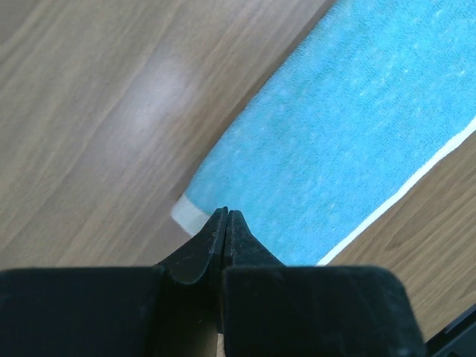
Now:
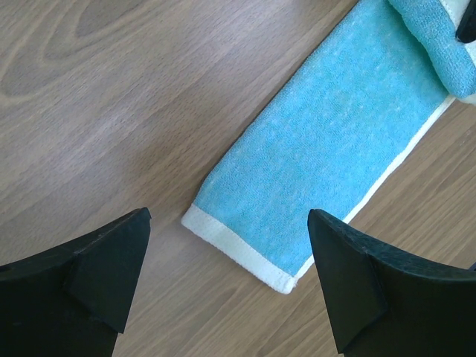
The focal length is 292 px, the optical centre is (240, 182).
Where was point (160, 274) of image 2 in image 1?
hidden
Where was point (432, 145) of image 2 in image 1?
out of view
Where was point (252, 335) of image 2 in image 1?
hidden
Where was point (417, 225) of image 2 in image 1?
out of view
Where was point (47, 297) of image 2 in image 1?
on the gripper
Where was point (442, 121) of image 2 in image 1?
out of view
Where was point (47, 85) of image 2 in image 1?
out of view
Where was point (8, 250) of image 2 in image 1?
hidden
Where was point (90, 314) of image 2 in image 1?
on the gripper
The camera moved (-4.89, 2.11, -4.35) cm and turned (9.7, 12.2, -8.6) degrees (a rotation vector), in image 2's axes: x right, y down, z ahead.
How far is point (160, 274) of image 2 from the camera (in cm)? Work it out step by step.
Same point in image 1: hidden, so can't triangulate
Estimated depth ~ 22.6 cm
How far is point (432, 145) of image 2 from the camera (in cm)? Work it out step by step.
Same point in image 1: out of view, so can't triangulate
Estimated depth ~ 26.6 cm
